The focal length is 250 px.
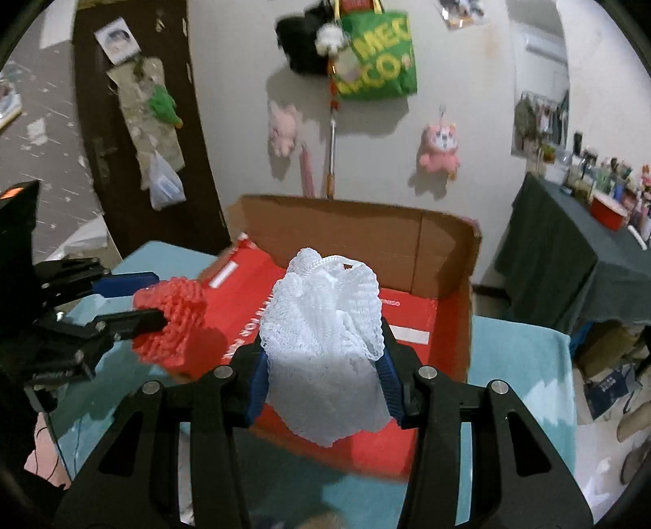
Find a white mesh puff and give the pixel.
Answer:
(326, 326)

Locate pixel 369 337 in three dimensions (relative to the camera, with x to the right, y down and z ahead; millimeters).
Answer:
(18, 30, 93)

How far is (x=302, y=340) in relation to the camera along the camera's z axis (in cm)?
9.3

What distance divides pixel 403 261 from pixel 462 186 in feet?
2.932

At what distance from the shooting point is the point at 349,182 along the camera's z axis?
1.210 meters

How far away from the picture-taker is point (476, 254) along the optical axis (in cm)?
24.9

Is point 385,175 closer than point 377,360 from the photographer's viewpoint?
No

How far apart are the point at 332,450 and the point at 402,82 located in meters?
1.001

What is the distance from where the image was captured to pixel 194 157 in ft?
4.439

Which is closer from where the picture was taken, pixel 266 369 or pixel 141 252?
pixel 266 369

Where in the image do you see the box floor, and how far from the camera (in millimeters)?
[411,322], 318 millimeters

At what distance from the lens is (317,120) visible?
3.525 ft

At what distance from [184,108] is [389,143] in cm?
122.3

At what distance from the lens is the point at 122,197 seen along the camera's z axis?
3.141 feet

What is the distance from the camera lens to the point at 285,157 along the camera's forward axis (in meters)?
1.266

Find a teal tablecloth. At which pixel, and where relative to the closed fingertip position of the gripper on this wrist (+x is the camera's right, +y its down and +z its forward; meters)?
(521, 366), offset (0.257, 0.103, 0.099)

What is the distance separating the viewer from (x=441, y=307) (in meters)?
0.326

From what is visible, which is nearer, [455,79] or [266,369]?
[266,369]

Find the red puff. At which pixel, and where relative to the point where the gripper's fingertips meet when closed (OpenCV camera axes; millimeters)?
(171, 322), offset (-106, 7, 18)

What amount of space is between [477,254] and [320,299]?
0.231 metres

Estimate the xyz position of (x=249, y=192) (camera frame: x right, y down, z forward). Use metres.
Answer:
(-0.471, -0.425, 1.510)
